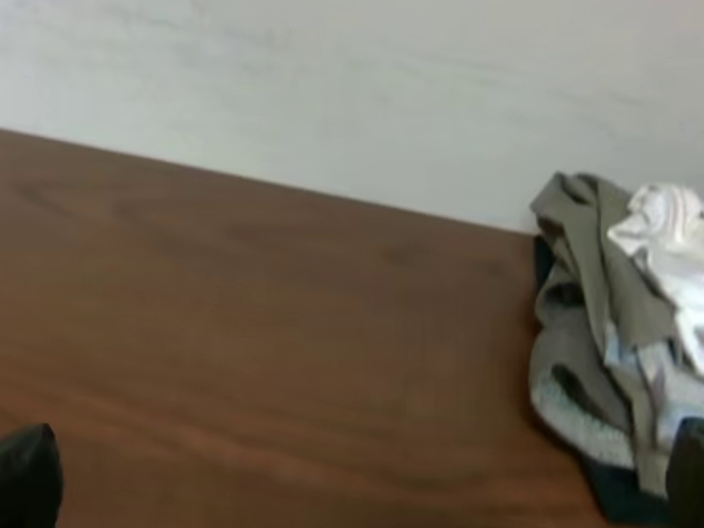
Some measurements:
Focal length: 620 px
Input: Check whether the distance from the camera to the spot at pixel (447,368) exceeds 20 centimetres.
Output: yep
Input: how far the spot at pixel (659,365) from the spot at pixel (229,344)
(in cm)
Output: about 26.5 centimetres
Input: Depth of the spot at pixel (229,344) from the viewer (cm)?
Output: about 42.3 centimetres
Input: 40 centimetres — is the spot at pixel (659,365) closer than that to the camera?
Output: yep
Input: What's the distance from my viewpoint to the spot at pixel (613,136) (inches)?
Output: about 21.8 inches
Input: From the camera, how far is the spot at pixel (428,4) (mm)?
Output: about 518 millimetres
